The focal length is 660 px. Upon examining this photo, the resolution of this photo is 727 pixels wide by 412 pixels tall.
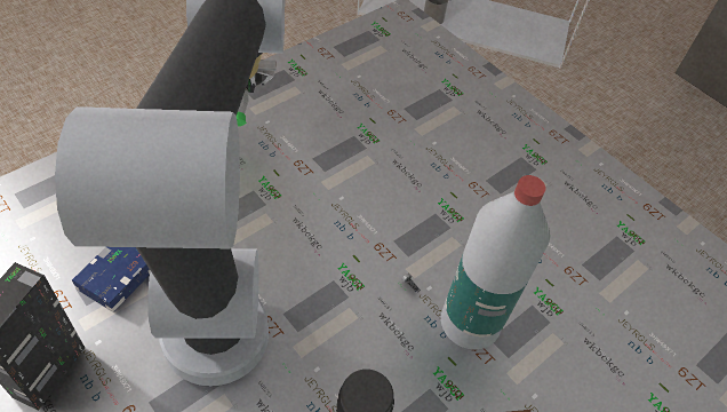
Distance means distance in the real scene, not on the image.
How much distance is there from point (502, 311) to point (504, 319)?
3.5 cm

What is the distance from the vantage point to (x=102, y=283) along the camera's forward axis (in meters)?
0.918

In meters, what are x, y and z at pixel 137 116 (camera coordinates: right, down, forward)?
(-0.170, -0.067, 0.498)

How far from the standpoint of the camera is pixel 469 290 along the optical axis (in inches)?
32.89

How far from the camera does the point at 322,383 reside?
0.885 m

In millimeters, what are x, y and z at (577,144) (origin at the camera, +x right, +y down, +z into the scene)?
(387, -110, 1199)

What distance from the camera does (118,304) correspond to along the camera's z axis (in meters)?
0.923

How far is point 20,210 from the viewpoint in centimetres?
101.2

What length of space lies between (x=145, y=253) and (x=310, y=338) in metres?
0.391

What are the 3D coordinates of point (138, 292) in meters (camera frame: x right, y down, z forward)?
(-0.320, 0.123, 0.944)

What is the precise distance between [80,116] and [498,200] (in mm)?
457

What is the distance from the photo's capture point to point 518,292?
0.822 metres

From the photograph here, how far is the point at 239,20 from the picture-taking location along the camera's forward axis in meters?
0.745

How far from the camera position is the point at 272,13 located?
834 mm

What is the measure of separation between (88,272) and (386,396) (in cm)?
46.2

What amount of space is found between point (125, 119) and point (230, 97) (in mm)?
145

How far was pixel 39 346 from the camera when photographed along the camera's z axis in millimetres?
782

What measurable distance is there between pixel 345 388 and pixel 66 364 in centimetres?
37.8
